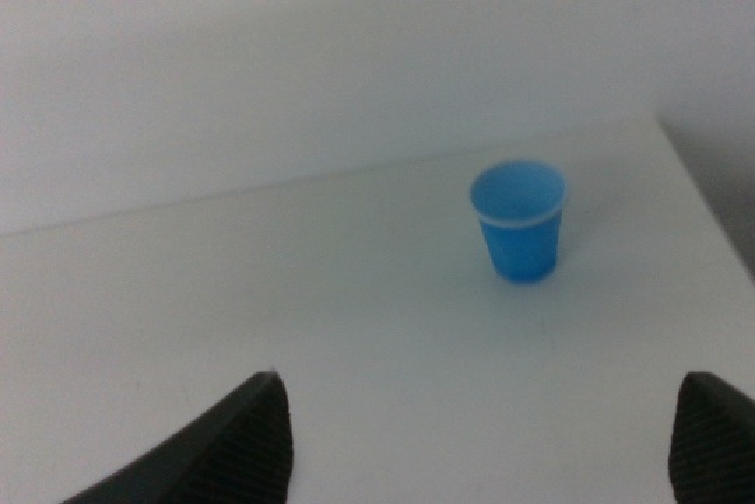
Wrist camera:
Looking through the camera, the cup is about 18.7 inches away.
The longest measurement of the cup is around 3.6 inches.
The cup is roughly 2.1 inches across.
